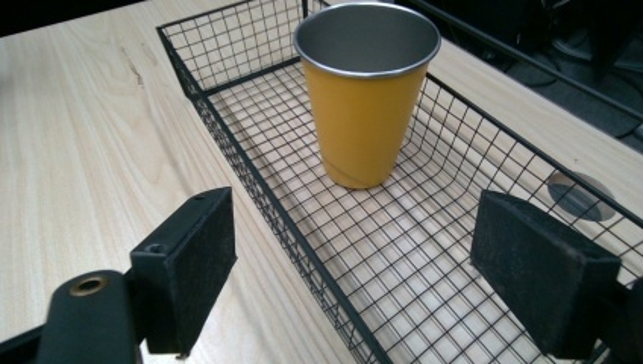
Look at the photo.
From this vantage point, how far off is the tumbler located at [366, 91] in cm? Answer: 17.7
How far do you reckon the tumbler located at [366, 91] is from point [185, 59] in cm? Answer: 28.4
What is the depth value of point [213, 62] in cm? Answer: 37.5
how far between point [119, 15] and point [213, 62]
(in cm) Answer: 19.4
In this image, which is closer: point [175, 175] or point [119, 15]? Answer: point [175, 175]
From the camera, how far is point [349, 275] in cm? Answer: 22.2
